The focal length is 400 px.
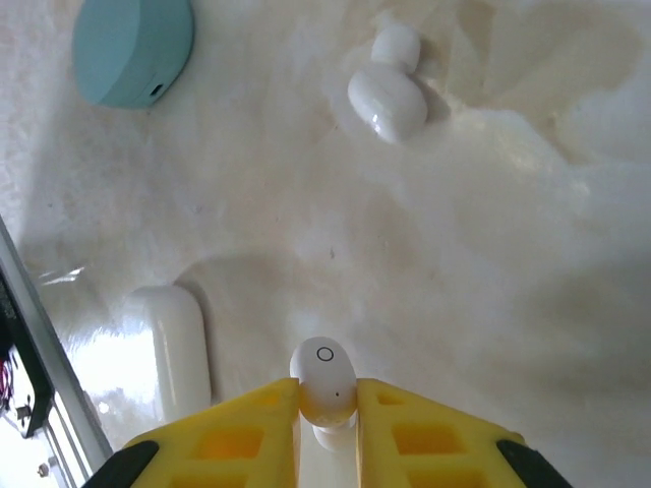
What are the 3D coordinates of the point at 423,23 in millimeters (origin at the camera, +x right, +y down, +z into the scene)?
(24, -56, 99)

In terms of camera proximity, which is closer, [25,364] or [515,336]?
[515,336]

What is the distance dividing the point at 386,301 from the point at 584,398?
0.168 ft

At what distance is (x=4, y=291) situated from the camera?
0.342m

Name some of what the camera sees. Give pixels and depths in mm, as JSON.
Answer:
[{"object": "tiny white earbud", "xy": [323, 371], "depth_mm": 93}, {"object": "marble table", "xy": [529, 203], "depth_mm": 89}, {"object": "white case", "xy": [178, 351], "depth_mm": 155}]

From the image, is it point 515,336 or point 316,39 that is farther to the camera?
point 316,39

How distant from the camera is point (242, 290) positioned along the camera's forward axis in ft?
0.497

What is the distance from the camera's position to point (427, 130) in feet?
0.333

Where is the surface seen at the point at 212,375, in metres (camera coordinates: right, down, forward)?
(-0.048, 0.054, 0.169)

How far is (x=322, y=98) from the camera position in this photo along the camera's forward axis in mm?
120

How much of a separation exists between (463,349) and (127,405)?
199mm

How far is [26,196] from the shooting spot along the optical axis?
0.290m

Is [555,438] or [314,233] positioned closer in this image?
[555,438]

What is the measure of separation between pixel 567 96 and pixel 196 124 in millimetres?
129

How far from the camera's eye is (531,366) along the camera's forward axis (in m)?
0.092

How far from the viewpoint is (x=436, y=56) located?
3.86 inches

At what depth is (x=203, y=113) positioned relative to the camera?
15.6 centimetres

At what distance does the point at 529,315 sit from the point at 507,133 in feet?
0.137
